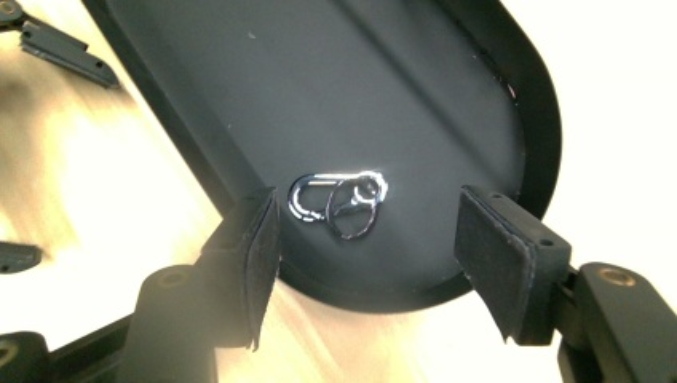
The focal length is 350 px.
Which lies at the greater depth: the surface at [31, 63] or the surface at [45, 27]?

surface at [31, 63]

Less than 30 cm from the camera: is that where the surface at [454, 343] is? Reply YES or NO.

YES

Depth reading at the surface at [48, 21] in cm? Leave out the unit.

19.6

